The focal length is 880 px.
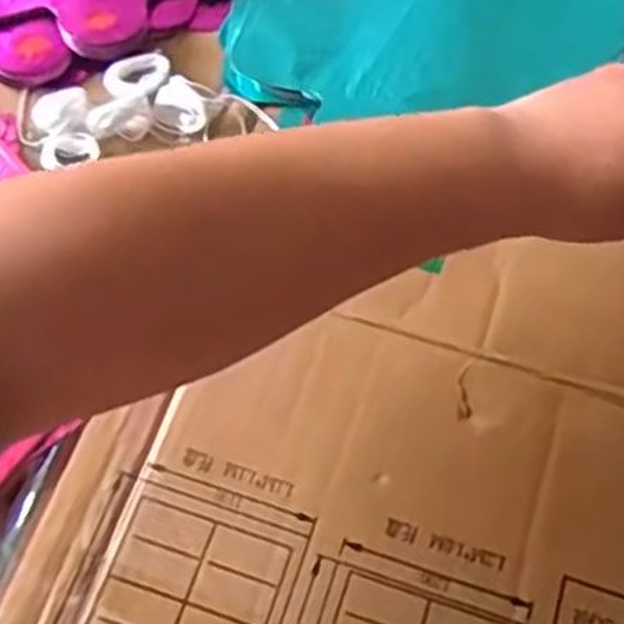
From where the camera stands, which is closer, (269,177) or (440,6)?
(269,177)

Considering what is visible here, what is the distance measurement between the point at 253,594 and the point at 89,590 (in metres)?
0.064

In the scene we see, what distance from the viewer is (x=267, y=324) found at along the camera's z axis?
305 mm

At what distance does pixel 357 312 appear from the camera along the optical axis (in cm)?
39.6

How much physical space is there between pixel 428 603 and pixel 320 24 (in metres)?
0.286

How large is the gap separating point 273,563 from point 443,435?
0.085 meters

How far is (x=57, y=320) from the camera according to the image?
257 mm

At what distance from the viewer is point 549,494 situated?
36.4cm

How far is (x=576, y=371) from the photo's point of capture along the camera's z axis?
381 millimetres

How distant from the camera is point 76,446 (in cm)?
38.9

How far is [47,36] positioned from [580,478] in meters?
0.340

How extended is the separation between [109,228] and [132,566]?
16.7 cm

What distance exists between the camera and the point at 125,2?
46.5cm

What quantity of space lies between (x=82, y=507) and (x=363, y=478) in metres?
0.113

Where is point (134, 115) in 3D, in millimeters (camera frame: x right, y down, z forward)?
(-87, -98, 436)

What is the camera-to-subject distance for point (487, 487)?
0.368 meters

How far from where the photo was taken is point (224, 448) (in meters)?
0.382

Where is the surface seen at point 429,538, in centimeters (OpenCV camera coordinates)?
(4.8, 8.9, 36.3)

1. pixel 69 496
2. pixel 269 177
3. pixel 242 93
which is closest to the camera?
pixel 269 177

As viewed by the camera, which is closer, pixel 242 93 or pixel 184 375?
pixel 184 375

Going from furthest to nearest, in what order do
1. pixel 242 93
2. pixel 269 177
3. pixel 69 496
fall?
pixel 242 93, pixel 69 496, pixel 269 177

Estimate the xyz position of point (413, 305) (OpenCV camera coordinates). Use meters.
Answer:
(0.046, -0.004, 0.398)

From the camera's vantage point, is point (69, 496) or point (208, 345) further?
point (69, 496)
